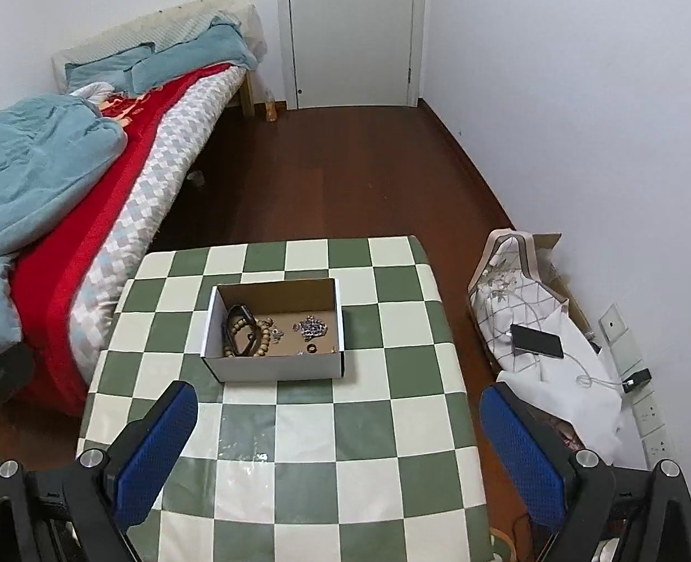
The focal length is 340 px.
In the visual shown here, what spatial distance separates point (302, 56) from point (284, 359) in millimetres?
2180

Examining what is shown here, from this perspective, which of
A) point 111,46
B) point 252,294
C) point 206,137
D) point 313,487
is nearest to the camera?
point 313,487

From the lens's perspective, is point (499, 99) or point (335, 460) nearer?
point (335, 460)

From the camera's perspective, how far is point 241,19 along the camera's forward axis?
1.57 m

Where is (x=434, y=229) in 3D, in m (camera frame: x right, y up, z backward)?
(0.356, 0.208, -1.343)

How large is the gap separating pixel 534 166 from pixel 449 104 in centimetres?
92.6

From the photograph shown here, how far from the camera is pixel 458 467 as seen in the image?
0.37 metres

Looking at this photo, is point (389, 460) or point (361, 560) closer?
point (361, 560)

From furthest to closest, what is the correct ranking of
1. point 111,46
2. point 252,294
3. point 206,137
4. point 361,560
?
point 111,46 > point 206,137 > point 252,294 > point 361,560

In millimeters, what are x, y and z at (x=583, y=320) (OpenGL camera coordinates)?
(665, -105, -790)

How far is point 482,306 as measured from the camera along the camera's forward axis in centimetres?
84.7

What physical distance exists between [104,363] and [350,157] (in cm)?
154.4

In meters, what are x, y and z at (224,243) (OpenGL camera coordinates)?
(-0.475, 0.150, -1.291)

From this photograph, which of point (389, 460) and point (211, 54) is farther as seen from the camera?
point (211, 54)

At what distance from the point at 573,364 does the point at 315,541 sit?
0.71 m

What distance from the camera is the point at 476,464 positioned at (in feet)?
1.22

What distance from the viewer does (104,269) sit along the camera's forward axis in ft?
1.89

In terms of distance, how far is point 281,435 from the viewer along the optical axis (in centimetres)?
40.1

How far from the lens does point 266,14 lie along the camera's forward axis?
163.8 cm

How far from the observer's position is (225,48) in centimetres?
153.5

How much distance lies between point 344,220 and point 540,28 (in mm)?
1063

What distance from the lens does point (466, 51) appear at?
1.34 metres

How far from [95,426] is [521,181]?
4.643 ft
